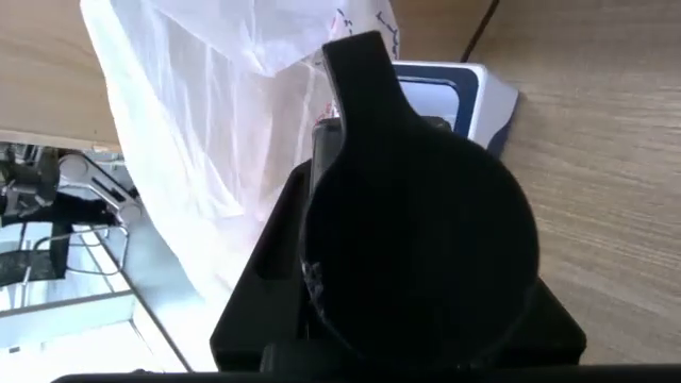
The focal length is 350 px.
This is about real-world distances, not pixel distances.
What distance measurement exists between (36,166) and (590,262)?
164.2cm

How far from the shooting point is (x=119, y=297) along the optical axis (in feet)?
8.680

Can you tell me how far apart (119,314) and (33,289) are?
2.164ft

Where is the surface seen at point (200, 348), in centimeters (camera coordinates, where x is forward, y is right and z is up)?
(209.3, -84.3, -96.5)

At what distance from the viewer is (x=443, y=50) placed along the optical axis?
1.032ft

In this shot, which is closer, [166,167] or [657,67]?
[657,67]

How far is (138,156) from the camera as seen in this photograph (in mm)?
294

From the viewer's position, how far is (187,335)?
7.257 ft

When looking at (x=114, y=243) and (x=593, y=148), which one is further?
(x=114, y=243)

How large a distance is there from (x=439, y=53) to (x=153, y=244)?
2.869 meters

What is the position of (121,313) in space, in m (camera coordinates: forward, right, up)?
(2.688, -1.699, -0.968)

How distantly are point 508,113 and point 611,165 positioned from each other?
75 millimetres

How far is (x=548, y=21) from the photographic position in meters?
0.260

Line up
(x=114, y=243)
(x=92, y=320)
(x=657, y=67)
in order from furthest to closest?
(x=114, y=243) > (x=92, y=320) > (x=657, y=67)

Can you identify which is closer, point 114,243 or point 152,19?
point 152,19

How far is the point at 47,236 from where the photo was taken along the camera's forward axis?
264.5 cm

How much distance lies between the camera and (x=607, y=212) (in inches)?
9.00

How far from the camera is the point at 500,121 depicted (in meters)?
0.256

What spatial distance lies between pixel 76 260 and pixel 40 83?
3.095 meters

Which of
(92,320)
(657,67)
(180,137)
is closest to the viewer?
(657,67)

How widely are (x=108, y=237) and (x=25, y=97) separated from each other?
3.277 metres

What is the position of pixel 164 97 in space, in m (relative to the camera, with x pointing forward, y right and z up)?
(0.277, -0.140, 0.074)

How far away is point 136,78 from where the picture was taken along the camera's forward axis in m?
0.260
